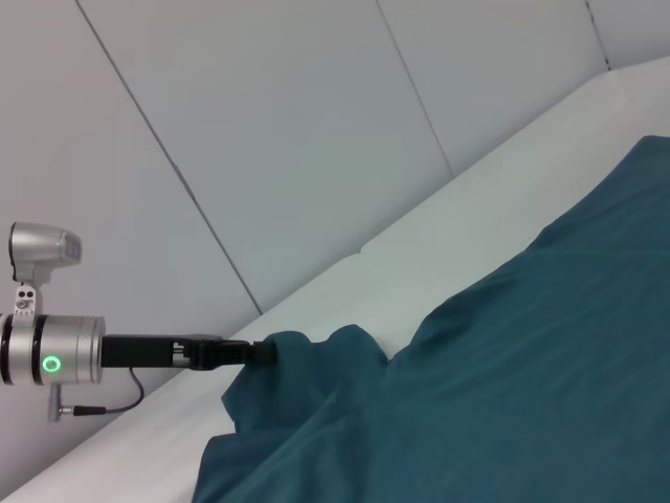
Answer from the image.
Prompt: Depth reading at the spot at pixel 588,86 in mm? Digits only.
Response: 1099

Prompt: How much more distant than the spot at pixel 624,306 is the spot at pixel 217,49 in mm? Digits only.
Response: 355

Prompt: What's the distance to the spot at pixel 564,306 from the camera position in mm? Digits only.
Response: 506

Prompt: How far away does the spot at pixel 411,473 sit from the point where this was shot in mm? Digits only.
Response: 409

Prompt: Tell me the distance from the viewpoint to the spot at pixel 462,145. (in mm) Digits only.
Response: 1026

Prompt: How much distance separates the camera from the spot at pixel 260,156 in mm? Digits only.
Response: 869

